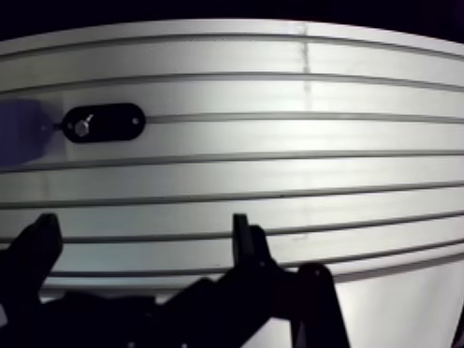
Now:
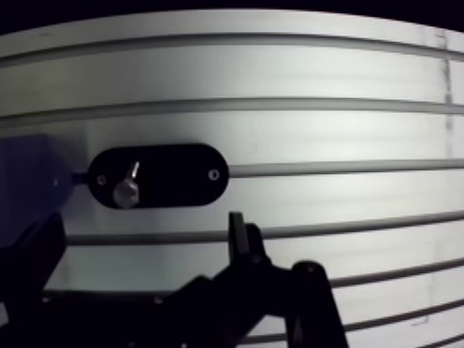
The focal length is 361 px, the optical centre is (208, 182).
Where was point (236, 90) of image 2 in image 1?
[151, 70]
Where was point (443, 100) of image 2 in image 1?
[302, 71]
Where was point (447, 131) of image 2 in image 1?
[306, 92]
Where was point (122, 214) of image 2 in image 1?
[83, 147]
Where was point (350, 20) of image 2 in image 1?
[228, 22]
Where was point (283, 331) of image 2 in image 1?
[190, 232]
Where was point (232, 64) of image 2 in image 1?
[149, 54]
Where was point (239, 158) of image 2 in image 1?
[153, 111]
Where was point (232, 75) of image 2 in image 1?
[149, 61]
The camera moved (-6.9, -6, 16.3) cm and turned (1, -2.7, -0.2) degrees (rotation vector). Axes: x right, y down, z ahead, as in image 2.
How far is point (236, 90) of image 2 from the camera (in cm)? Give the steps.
In image 1: (151, 70)
Lens distortion: too large to triangulate
Depth by eye ≈ 25.8 cm
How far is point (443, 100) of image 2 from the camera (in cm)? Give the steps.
In image 1: (302, 71)
Lens distortion: too large to triangulate
Depth by eye ≈ 26.2 cm
